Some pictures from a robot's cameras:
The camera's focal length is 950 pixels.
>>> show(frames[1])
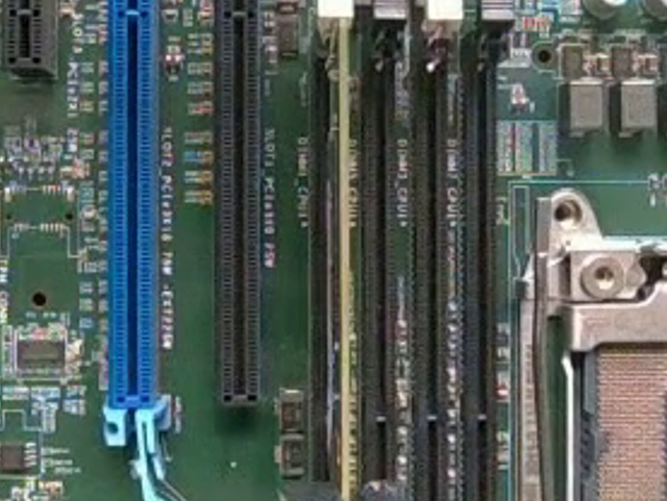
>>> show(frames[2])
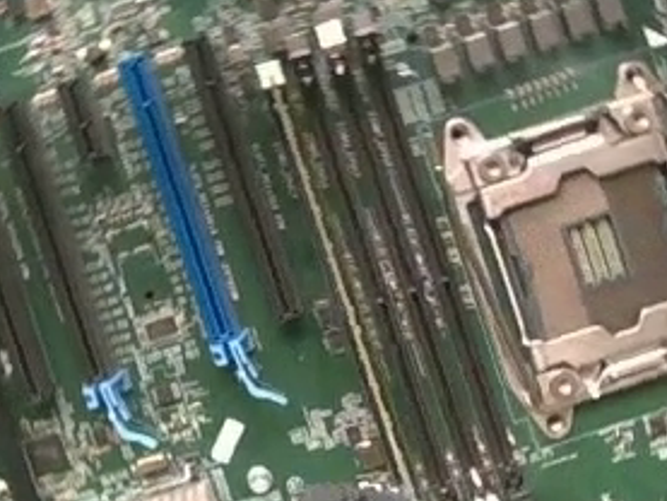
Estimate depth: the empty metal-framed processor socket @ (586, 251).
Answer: 29.6 cm.
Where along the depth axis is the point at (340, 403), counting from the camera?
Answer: 30.0 cm.
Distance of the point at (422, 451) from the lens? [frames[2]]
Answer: 29.6 cm.
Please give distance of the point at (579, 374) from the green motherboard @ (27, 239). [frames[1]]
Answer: 11.5 cm.
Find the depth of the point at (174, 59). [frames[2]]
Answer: 29.1 cm.
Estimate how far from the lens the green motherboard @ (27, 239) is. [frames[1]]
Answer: 18.8 cm.
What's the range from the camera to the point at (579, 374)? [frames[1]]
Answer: 19.7 cm.
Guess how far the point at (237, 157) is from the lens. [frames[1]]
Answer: 18.7 cm.
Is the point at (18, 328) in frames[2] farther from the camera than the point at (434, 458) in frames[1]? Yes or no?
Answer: Yes.
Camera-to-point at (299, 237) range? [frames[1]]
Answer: 19.2 cm.
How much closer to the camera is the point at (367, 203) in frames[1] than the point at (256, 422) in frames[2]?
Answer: 10.8 cm.
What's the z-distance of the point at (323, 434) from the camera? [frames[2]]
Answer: 30.0 cm.
